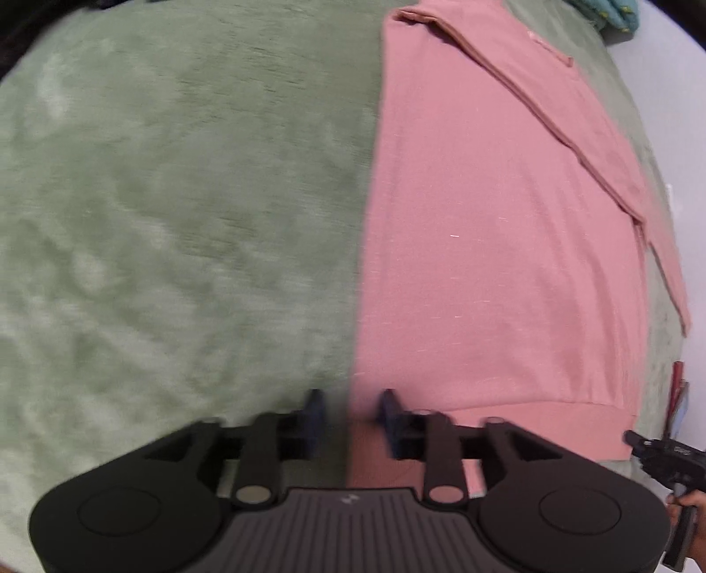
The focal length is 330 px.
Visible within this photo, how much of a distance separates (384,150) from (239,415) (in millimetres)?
160

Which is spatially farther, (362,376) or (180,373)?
(362,376)

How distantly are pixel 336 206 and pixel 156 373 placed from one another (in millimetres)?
117

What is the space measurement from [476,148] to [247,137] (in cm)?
14.9

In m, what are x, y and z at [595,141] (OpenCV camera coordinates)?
(0.306, -0.222, 0.275)

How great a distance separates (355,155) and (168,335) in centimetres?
13.3

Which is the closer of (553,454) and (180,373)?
(553,454)

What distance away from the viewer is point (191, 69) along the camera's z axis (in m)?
0.13

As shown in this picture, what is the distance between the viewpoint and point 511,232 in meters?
0.20

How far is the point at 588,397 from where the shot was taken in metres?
0.22

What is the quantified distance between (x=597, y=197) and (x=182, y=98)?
37.4cm

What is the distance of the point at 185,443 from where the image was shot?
0.263ft

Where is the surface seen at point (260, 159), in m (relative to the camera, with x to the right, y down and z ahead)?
(-0.044, -0.080, 0.145)

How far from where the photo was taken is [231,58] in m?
0.14

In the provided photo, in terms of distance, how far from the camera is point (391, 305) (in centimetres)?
16.5

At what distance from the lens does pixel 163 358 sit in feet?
0.41

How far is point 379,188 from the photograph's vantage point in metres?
0.17

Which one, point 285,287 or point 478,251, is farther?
point 478,251

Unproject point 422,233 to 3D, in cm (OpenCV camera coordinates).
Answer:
(4.0, -4.7, 17.4)

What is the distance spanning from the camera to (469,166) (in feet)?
0.62

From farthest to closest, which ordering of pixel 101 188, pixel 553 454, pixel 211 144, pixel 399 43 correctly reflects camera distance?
pixel 399 43, pixel 211 144, pixel 101 188, pixel 553 454

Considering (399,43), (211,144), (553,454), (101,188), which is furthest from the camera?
(399,43)

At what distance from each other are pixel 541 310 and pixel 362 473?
159 millimetres
